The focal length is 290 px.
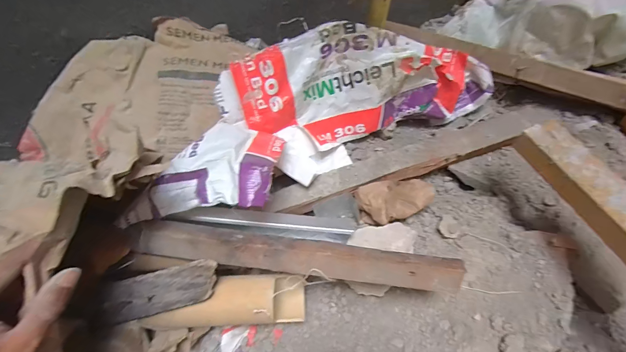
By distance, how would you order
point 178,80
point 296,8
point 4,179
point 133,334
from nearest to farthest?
point 133,334 < point 4,179 < point 178,80 < point 296,8

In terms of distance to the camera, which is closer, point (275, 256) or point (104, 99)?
point (275, 256)

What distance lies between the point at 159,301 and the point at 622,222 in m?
0.582

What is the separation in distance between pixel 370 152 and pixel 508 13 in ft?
1.381

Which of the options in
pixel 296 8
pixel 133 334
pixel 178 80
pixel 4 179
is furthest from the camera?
pixel 296 8

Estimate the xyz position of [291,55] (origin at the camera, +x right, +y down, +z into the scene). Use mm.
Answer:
(-39, -219, 535)

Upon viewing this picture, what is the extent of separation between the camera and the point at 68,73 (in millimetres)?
540

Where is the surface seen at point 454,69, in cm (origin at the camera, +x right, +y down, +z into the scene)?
(31.2, -23.3, 64.4)

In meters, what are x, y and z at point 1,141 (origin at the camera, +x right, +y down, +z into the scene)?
(-0.696, -0.076, 0.654)

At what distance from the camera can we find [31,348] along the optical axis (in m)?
0.230

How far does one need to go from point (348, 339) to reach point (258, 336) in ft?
0.471

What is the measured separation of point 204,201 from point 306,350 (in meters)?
0.275

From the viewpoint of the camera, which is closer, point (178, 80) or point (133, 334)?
point (133, 334)

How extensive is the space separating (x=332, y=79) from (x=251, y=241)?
366mm

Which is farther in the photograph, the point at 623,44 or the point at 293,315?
the point at 623,44

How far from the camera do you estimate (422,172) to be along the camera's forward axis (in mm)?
575

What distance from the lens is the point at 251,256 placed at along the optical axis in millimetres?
395

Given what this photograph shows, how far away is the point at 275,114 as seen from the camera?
56.5cm

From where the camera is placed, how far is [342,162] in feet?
2.030

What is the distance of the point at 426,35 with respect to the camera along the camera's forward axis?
663mm

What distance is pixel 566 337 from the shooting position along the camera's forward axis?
0.458 m

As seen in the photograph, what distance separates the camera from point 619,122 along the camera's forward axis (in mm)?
580

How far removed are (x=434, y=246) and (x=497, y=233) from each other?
10.5cm
